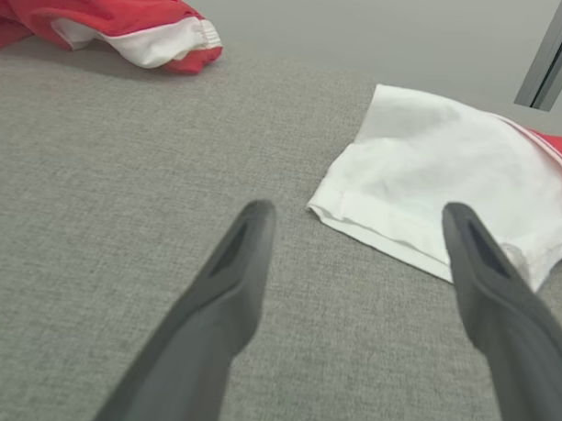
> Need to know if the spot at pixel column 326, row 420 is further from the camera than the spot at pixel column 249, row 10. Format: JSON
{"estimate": false}
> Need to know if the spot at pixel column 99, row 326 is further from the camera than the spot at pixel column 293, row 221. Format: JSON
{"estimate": false}
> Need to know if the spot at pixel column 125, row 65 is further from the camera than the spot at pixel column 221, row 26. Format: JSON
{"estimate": false}
